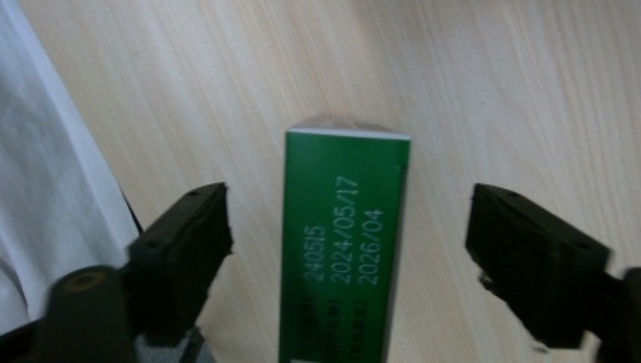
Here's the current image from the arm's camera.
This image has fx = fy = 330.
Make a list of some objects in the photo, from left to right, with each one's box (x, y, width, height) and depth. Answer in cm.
1. white cloth: [0, 0, 138, 334], 24.7 cm
2. green box: [278, 116, 132, 247], 9.1 cm

